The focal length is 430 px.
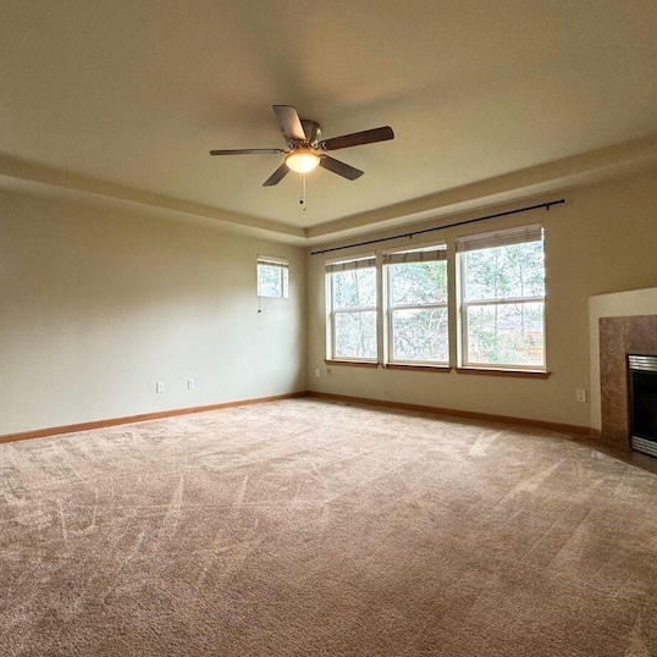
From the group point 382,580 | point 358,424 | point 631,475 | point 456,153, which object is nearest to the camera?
point 382,580

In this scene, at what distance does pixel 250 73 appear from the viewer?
2.52 meters

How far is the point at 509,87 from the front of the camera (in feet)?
8.77

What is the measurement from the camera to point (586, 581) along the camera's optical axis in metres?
1.76

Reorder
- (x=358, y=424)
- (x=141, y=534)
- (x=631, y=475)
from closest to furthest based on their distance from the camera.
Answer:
(x=141, y=534)
(x=631, y=475)
(x=358, y=424)

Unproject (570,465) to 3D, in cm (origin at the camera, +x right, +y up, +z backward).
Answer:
(184, -104, -321)

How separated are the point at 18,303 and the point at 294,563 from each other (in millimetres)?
3965

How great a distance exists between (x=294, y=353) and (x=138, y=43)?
4989 mm

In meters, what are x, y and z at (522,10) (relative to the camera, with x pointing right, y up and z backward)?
(0.94, 1.54, -2.03)

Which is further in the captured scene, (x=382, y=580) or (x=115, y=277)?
(x=115, y=277)

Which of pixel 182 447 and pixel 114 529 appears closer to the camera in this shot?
pixel 114 529

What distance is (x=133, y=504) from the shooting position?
8.64 feet

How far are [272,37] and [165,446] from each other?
3355 millimetres

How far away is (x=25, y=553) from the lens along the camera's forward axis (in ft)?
6.79

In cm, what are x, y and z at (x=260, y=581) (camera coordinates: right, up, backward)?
(-28, -107, -180)

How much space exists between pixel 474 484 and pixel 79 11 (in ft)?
11.4

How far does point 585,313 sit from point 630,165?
53.9 inches

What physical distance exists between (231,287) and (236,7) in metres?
4.18

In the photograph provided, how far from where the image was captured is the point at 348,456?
3572 millimetres

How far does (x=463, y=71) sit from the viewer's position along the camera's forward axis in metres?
2.51

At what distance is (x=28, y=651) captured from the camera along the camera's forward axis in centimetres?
143

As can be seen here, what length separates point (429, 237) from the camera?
540cm
